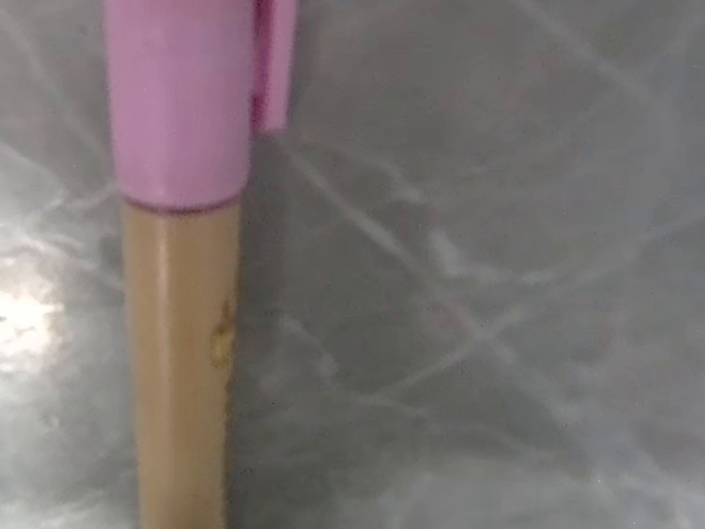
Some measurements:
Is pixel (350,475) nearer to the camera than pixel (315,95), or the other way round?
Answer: pixel (315,95)
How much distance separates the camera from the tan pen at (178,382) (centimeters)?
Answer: 6.7
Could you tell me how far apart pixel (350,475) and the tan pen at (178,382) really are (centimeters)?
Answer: 3.1
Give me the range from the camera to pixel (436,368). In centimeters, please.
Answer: 8.4
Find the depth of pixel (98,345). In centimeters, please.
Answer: 7.5
